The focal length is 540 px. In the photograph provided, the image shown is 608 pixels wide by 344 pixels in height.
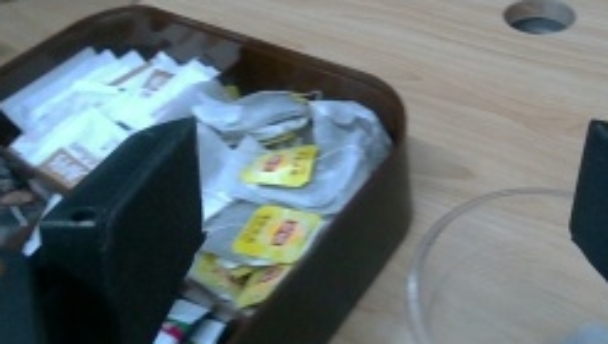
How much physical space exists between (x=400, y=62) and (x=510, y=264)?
225 mm

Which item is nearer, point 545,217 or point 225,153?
point 545,217

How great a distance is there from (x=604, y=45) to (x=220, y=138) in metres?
0.258

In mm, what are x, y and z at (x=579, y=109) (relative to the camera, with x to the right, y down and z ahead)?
(161, -37, 301)

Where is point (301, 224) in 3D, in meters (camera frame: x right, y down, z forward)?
(-0.001, 0.021, 0.220)

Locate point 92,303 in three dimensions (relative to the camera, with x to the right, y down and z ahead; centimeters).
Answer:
(-2.5, 1.6, 6.6)

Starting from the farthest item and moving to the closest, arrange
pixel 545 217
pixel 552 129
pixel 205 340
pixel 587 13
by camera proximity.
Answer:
pixel 587 13, pixel 552 129, pixel 205 340, pixel 545 217

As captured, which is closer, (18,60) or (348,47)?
(18,60)

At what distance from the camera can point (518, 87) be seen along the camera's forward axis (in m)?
0.324

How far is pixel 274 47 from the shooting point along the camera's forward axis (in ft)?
0.959

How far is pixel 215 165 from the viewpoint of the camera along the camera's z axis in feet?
0.855

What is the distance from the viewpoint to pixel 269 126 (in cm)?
26.9

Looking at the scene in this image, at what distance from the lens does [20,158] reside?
29.8cm

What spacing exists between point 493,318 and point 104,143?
0.742 ft

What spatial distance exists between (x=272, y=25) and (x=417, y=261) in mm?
325

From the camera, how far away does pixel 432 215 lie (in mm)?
272

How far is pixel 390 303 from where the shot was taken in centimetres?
24.3

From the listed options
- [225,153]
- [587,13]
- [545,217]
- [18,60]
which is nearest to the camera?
[545,217]

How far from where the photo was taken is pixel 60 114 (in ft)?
1.099

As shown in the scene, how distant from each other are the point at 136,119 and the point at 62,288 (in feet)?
0.878

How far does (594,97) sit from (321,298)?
0.212 meters

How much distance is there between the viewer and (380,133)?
24.4 centimetres

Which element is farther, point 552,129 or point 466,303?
point 552,129
